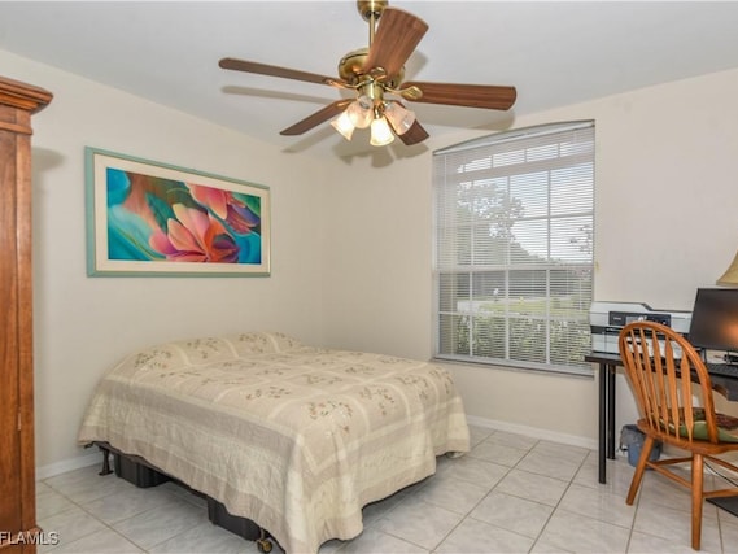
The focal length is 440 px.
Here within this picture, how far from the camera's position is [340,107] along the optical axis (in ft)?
6.91

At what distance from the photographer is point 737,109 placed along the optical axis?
8.29 ft

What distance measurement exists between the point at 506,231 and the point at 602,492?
192cm

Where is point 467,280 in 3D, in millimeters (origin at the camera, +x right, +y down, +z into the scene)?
(848, 33, 3703)

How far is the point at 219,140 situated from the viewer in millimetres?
3602

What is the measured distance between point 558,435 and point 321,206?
117 inches

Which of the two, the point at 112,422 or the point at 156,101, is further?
the point at 156,101

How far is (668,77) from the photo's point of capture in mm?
2658

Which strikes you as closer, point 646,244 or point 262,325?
point 646,244

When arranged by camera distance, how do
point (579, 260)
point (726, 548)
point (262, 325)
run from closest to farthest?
point (726, 548) < point (579, 260) < point (262, 325)

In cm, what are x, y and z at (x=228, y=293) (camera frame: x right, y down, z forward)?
(-116, 14, 367)

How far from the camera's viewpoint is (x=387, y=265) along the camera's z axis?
411cm

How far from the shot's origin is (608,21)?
2102 mm

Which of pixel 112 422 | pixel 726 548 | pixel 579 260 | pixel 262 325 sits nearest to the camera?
pixel 726 548

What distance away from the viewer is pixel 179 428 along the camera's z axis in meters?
2.23

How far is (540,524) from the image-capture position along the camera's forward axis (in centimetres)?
209

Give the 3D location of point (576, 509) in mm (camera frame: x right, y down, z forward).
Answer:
(1077, 1203, 2221)

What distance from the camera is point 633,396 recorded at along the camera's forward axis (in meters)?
2.90

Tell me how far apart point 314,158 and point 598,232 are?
2722 mm

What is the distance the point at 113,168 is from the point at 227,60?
1608 millimetres

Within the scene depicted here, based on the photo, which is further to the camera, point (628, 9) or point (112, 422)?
point (112, 422)

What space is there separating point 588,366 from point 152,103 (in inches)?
144

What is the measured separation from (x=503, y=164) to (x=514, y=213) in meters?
0.42
